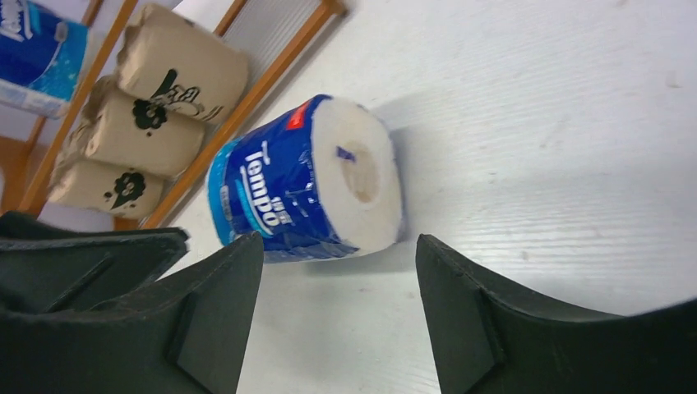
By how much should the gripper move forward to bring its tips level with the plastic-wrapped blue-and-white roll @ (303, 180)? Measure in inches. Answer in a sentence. Measured along the approach axis, the fingertips are short of the plastic-wrapped blue-and-white roll @ (303, 180) by 2.2 in.
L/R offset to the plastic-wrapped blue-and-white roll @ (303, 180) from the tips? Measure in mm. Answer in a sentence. Measured sideways from the fingers, the position of the plastic-wrapped blue-and-white roll @ (303, 180) is 21 mm to the left.
